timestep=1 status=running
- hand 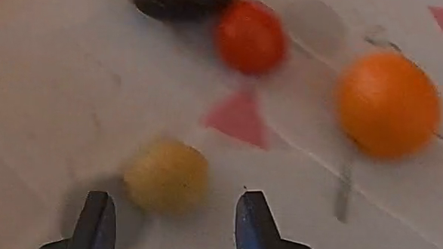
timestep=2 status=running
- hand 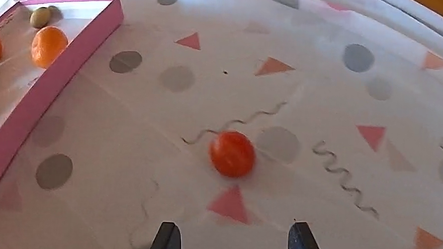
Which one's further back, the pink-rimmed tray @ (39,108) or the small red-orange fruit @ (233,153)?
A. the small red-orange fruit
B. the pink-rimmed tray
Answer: B. the pink-rimmed tray
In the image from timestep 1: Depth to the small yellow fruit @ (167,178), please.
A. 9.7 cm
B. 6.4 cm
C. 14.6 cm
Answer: C. 14.6 cm
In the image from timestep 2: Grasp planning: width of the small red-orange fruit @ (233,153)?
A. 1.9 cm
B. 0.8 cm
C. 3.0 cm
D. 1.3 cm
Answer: C. 3.0 cm
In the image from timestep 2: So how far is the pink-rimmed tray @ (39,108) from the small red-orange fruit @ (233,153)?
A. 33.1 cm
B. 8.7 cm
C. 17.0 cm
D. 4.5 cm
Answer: C. 17.0 cm
